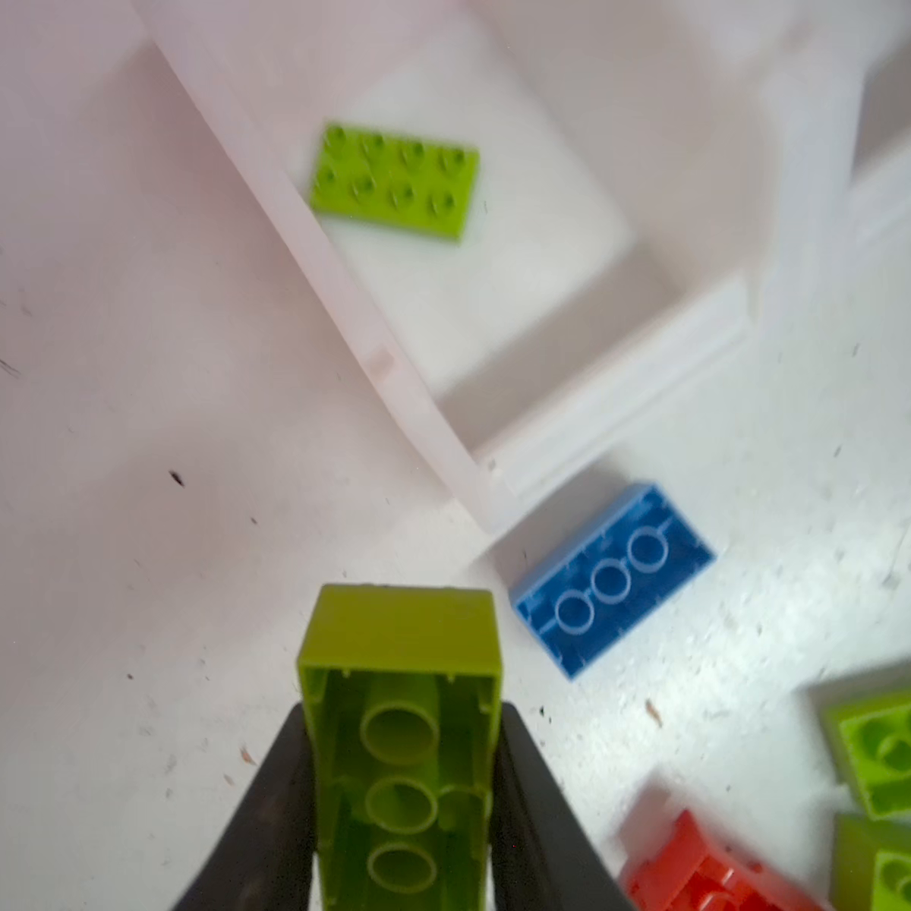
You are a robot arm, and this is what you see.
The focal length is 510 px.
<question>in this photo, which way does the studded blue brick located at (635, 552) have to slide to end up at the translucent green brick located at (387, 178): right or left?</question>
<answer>left</answer>
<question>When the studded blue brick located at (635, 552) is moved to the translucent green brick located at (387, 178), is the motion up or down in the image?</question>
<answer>up</answer>
